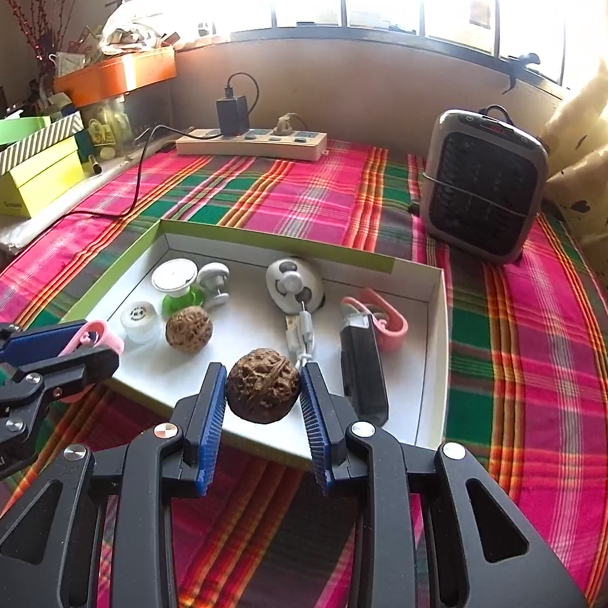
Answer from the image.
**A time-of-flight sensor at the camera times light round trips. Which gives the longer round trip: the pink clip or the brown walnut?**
the pink clip

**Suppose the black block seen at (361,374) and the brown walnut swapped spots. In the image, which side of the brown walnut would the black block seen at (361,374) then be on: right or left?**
left

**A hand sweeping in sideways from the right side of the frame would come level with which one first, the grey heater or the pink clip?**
the grey heater

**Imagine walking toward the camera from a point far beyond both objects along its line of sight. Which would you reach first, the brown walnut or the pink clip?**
the pink clip

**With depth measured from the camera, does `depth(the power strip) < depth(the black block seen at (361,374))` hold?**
no

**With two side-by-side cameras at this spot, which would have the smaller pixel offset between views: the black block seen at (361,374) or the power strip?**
the power strip

